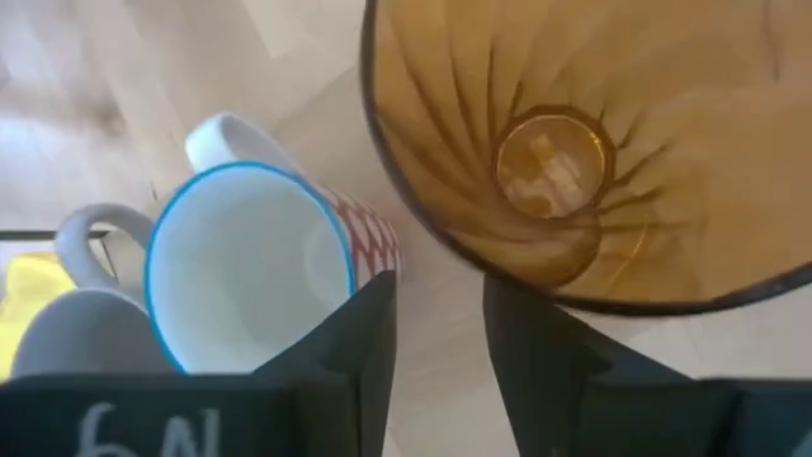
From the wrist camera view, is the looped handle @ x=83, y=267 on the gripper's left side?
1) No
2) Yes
2
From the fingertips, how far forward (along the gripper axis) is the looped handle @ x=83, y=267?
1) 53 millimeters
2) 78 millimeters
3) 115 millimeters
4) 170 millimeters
2
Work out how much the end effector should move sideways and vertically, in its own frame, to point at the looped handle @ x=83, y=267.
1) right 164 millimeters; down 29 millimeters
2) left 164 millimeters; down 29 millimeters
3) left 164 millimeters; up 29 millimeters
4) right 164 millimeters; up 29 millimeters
2
